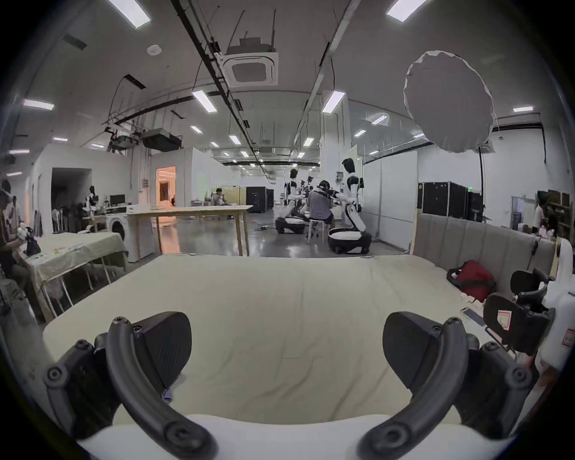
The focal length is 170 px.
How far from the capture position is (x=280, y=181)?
801.9cm

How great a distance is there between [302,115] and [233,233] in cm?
569.5

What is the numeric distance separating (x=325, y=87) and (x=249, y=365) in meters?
7.078

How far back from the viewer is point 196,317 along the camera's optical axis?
0.497m

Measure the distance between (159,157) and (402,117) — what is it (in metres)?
11.095

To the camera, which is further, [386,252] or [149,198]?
[149,198]

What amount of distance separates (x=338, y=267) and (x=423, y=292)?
20.50 inches

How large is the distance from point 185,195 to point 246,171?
3050 millimetres

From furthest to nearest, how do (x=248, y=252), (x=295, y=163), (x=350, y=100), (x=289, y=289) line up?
1. (x=295, y=163)
2. (x=350, y=100)
3. (x=248, y=252)
4. (x=289, y=289)

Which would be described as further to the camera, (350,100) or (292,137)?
(292,137)

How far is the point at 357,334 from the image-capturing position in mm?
437

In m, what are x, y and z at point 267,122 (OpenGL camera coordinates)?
(-1.003, 5.276, -7.256)

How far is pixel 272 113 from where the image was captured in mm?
6422

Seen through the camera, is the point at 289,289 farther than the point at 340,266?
No

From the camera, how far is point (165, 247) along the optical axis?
2908mm

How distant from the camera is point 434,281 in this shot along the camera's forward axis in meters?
0.683

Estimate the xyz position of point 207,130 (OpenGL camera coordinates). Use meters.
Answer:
(-3.943, 4.954, -6.900)

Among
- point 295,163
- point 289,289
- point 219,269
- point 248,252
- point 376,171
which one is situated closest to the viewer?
point 289,289

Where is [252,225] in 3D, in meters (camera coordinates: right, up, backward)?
(-1.086, 0.140, -5.145)

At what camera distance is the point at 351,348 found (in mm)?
384

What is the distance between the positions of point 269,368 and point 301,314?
256 mm

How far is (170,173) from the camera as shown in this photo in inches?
238.23

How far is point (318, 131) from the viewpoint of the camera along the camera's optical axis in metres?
6.683
